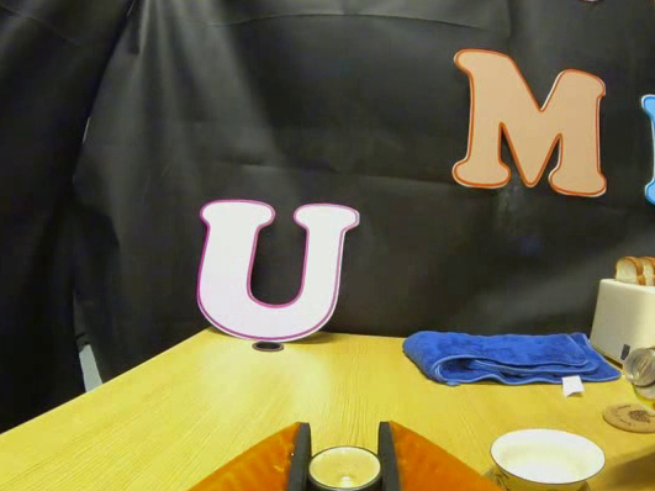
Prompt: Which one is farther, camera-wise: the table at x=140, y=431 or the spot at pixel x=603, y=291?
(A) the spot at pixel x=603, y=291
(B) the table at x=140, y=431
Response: (A)

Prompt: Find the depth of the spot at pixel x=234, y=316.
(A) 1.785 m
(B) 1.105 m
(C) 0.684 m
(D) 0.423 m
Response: (C)

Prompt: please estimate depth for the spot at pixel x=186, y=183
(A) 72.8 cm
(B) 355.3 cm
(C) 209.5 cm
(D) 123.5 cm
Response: (A)

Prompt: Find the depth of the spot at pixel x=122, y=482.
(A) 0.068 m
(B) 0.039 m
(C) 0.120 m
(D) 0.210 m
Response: (D)

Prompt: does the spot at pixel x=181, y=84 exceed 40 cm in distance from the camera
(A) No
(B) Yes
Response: (B)

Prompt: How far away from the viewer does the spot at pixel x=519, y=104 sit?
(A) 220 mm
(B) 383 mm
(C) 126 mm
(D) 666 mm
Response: (D)

